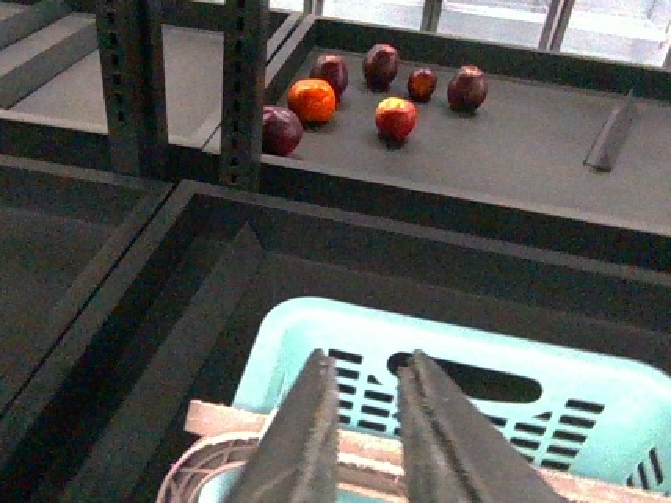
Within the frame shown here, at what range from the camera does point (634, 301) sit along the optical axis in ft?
2.483

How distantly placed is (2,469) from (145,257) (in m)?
0.271

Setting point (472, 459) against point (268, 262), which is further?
point (268, 262)

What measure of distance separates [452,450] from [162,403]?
551mm

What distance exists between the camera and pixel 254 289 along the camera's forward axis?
0.767m

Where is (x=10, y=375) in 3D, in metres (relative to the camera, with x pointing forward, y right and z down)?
(0.538, -0.286, 0.109)

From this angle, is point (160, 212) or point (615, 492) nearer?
point (615, 492)

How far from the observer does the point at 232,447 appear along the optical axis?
0.224m

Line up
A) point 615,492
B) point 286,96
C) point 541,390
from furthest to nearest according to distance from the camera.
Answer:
point 286,96 > point 541,390 > point 615,492

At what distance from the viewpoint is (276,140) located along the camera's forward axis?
101.1 centimetres

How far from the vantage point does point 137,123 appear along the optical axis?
2.594 ft

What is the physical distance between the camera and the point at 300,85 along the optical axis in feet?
3.824

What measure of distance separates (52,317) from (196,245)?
24.5 centimetres

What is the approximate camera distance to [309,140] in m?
1.133

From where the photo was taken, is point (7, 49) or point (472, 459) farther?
point (7, 49)

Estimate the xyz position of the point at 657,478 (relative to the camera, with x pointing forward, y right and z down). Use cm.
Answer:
(42.8, 21.5, 15.1)

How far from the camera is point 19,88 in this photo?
3.870 ft

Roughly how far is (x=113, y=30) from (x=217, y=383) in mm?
425

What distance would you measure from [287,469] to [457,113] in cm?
128.7

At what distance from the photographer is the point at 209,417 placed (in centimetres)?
24.1

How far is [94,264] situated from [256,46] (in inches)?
11.93

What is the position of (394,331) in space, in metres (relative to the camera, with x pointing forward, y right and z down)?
(0.446, 0.041, 0.056)

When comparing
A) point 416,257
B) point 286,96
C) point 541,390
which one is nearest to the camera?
point 541,390
